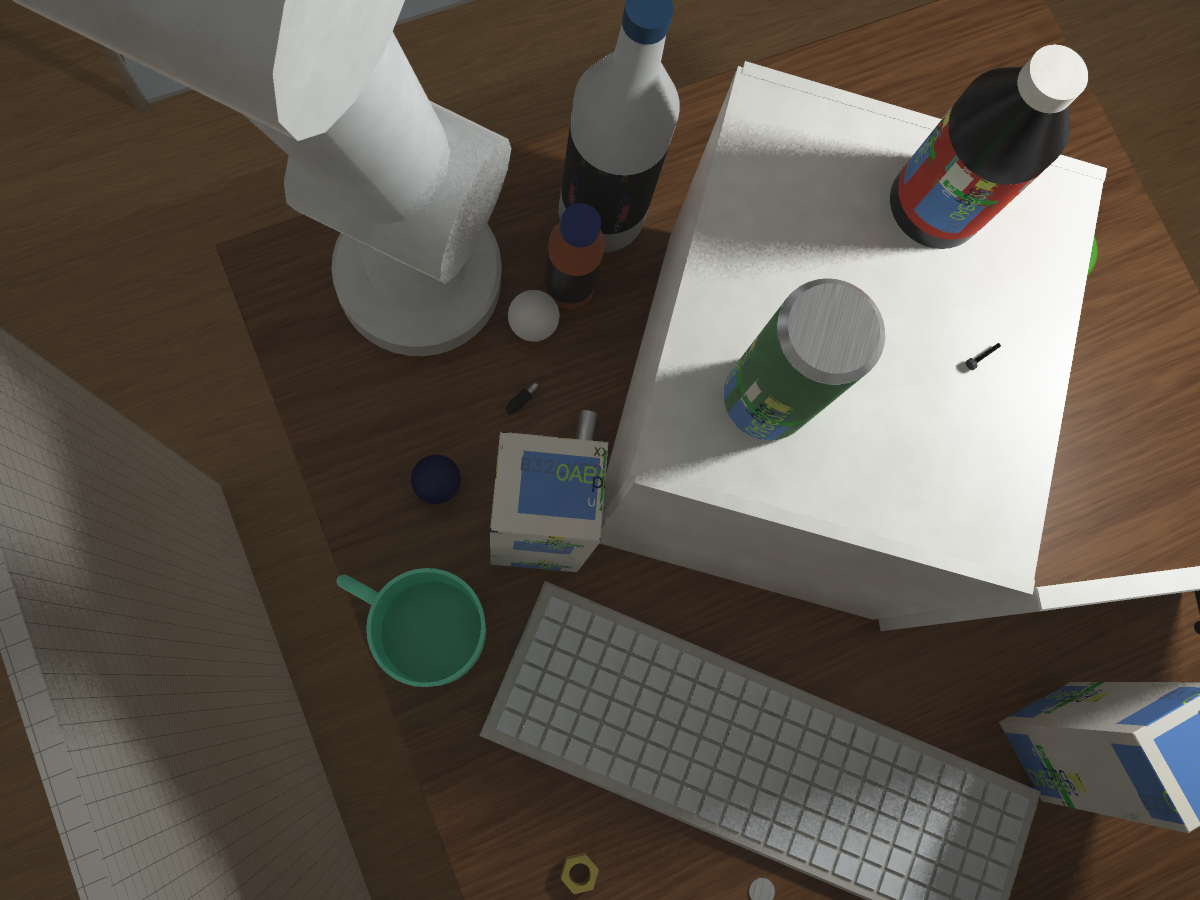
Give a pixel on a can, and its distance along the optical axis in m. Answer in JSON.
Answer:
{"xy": [804, 358], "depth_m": 0.518}

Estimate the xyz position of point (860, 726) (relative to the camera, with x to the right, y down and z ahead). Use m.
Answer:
(0.209, 0.221, 0.879)

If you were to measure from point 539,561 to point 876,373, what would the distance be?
30.6cm

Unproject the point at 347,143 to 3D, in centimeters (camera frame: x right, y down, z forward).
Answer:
(-12.1, -14.7, 52.7)

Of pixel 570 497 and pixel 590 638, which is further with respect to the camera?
pixel 590 638

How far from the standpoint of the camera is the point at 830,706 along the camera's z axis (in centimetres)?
88.0

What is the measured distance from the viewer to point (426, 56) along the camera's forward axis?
6.120ft

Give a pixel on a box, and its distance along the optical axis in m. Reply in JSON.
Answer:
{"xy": [547, 501], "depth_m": 0.701}

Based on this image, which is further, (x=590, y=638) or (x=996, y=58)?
(x=996, y=58)

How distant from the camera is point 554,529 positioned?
0.697 metres

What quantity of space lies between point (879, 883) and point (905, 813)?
5.7 centimetres

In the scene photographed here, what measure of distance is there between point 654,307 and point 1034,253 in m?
0.304

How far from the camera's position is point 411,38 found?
1869 mm

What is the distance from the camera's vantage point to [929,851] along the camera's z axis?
0.862 meters

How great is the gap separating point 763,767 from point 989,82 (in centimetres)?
53.2

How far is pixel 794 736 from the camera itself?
0.870 m

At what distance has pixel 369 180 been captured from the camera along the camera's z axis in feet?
1.948

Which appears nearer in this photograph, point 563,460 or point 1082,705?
point 563,460

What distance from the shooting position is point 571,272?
858 millimetres
